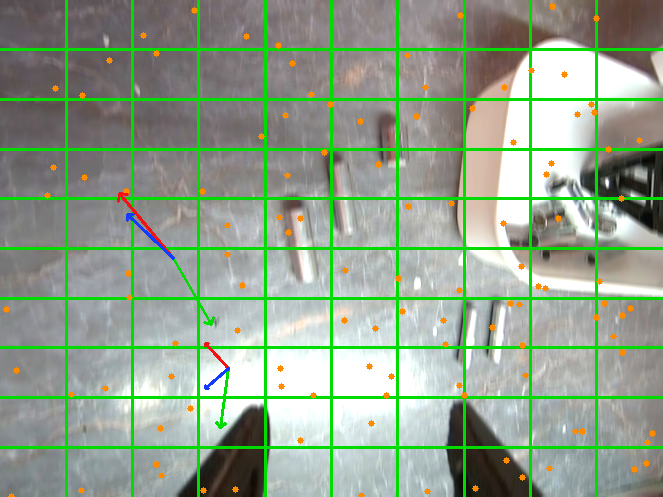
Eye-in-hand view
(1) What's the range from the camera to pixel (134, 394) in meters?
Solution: 0.223
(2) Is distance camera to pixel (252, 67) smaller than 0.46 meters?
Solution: yes
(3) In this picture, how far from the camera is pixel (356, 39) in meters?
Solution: 0.240
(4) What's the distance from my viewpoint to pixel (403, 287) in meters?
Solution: 0.268
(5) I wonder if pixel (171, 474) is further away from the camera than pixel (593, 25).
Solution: no
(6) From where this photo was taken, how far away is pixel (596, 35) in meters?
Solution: 0.302
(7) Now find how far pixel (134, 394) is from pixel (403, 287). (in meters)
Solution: 0.198
